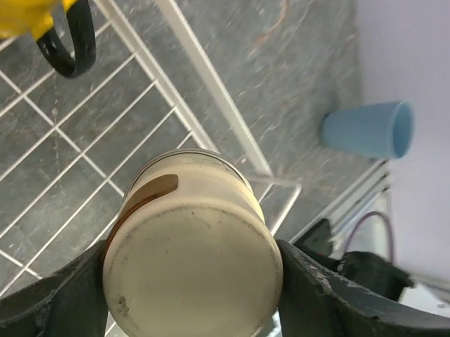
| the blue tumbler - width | 7 cm |
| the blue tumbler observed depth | 43 cm |
